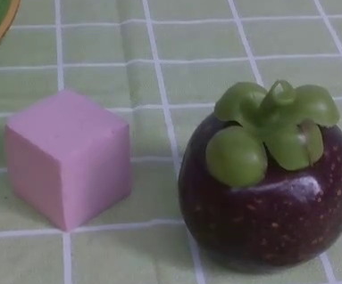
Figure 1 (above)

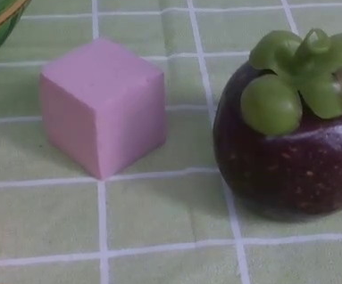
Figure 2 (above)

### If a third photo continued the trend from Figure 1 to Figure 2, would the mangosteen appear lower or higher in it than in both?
Higher

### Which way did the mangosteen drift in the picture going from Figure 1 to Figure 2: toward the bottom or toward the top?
Toward the top

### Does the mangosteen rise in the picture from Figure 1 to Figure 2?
Yes

